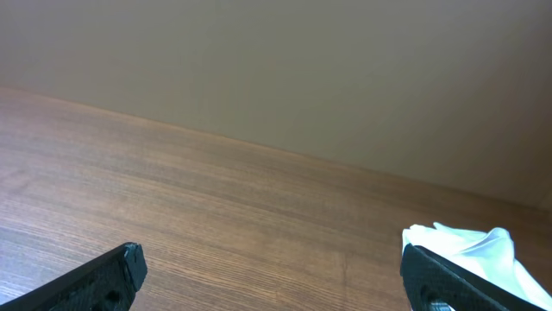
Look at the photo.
(1) Am I to the right of the white cloth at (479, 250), meaning I should slide left? Answer yes or no.
Solution: no
(2) Moving forward 500 millimetres along where it's aimed, does the hand stay short of the white cloth? Answer yes or no.
Solution: no
